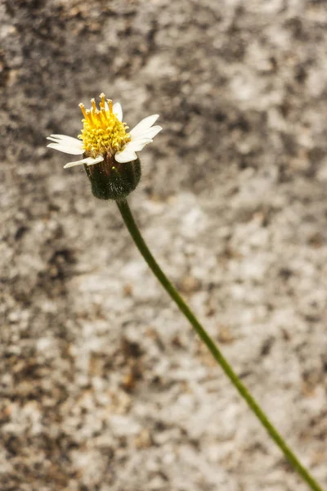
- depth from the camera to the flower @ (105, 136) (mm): 82
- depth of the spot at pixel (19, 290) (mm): 109
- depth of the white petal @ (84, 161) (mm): 77
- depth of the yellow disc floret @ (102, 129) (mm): 83
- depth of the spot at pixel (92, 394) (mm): 109
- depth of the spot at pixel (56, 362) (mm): 109
